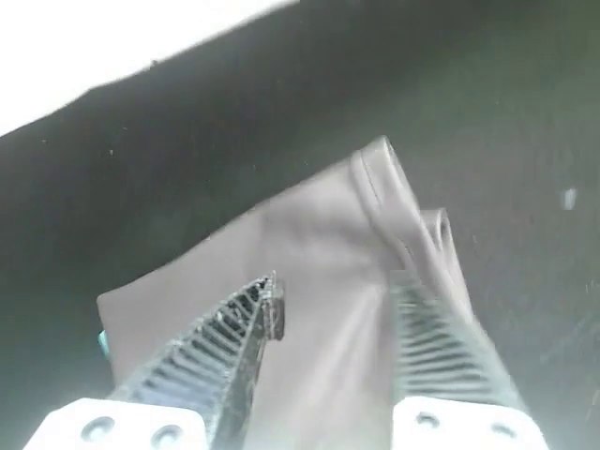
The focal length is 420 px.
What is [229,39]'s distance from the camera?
32.1 centimetres

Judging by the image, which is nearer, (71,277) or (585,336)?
(585,336)

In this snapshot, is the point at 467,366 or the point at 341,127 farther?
the point at 341,127

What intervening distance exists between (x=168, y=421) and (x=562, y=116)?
0.946ft

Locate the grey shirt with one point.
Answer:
(309,226)

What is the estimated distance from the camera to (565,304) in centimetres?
23.6

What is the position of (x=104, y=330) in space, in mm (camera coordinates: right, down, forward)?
(-118, 69, 264)

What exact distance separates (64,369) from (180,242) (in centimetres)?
10.4

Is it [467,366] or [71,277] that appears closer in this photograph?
[467,366]

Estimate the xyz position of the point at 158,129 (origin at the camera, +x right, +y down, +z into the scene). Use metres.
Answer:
(-0.098, -0.064, 0.306)

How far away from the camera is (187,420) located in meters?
0.075

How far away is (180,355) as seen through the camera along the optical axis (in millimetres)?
96

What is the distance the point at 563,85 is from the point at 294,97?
0.572ft

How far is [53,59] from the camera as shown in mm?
303

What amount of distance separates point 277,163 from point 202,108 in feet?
0.236

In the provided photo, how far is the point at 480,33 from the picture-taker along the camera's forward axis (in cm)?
29.2

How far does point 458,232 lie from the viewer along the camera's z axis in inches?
10.09

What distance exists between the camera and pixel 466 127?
27.5cm
